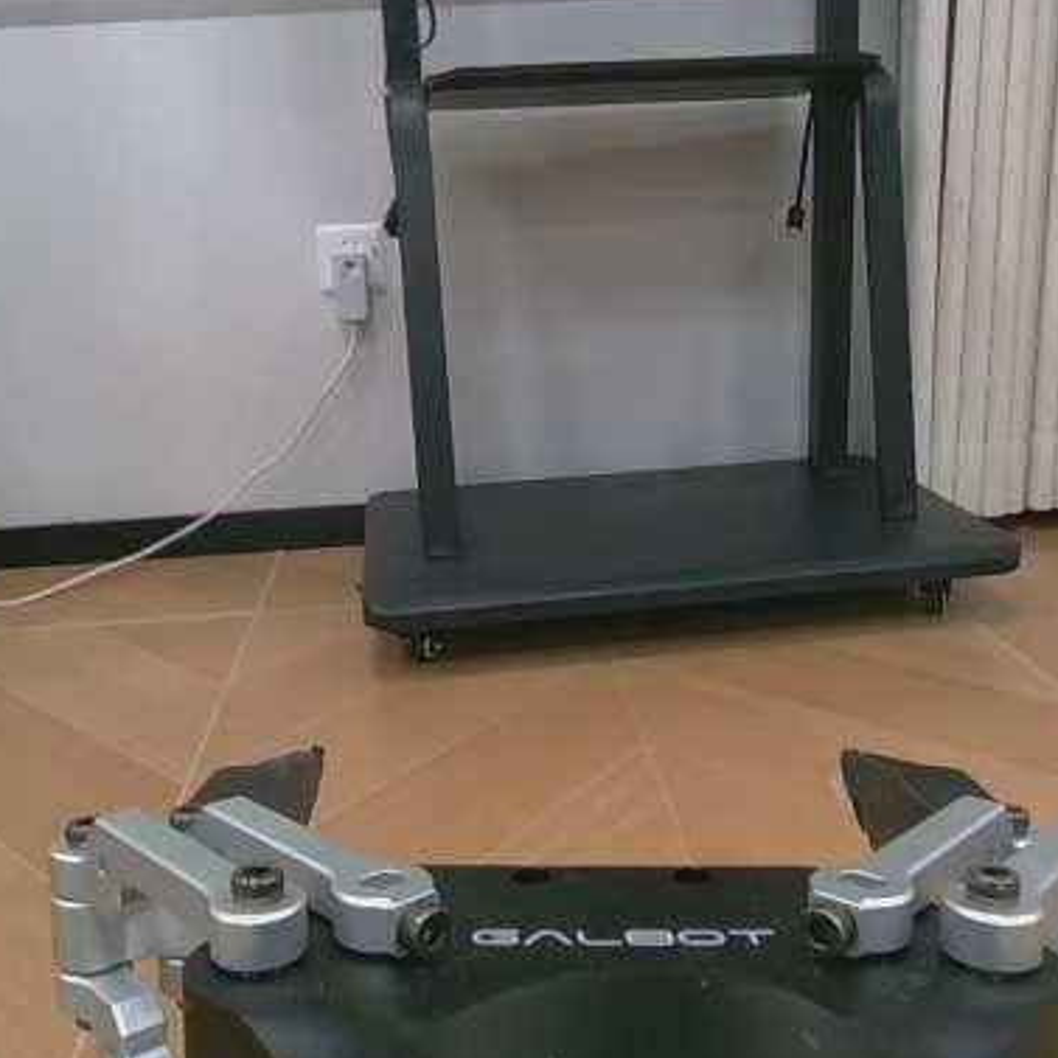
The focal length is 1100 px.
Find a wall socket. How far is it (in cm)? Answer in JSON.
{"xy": [349, 251], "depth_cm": 142.3}
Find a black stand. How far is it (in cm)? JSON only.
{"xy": [484, 554], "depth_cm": 122.5}
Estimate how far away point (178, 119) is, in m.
1.380
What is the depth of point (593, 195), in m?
1.448
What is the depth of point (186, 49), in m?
1.358
